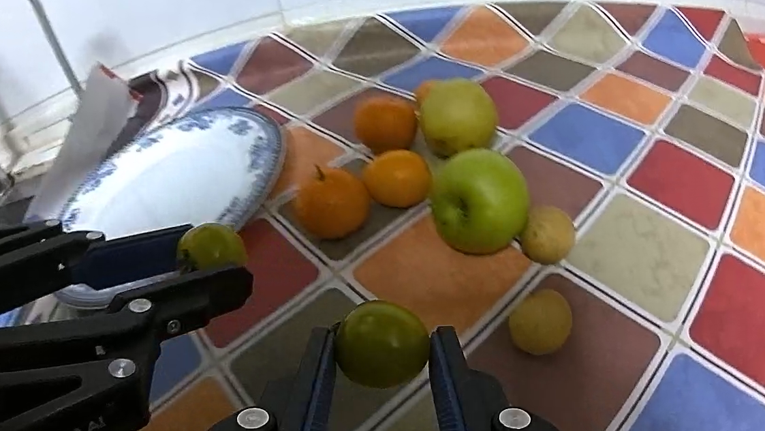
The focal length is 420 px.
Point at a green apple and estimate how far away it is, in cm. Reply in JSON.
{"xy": [479, 201], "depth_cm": 18.3}
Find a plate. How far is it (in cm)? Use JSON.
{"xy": [204, 167], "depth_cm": 30.8}
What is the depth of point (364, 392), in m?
0.168
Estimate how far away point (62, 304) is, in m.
0.233
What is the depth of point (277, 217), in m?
0.256
